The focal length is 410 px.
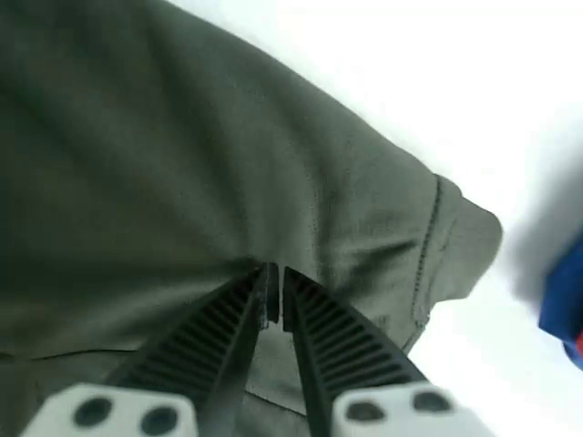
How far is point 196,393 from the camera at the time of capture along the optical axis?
81mm

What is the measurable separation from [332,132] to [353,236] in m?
0.037

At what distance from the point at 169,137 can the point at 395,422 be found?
4.51 inches

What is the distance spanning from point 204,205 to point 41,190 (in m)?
0.058

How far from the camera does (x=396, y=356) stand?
9.1 centimetres

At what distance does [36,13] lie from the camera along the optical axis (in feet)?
0.453

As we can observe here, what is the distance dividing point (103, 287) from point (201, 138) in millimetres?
67

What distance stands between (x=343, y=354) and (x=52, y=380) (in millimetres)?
134

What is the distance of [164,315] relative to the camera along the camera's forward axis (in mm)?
159

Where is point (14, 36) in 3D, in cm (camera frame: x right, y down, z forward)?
(-9.2, -5.9, 13.9)

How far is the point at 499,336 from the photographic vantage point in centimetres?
17.9

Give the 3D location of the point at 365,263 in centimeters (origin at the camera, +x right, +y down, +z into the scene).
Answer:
(2.9, 1.9, 14.9)

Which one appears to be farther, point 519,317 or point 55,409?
point 519,317

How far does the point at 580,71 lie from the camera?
0.151 metres

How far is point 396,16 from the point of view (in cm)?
14.6

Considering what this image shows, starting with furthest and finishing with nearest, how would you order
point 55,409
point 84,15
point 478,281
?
point 478,281, point 84,15, point 55,409

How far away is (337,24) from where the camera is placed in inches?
5.75

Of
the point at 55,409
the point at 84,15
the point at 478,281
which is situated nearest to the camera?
the point at 55,409

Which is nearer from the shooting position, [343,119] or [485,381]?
[343,119]

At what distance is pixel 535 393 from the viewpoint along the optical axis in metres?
0.187

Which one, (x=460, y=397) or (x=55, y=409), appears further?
(x=460, y=397)

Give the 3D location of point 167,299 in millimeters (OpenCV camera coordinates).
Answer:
(-45, 33, 157)
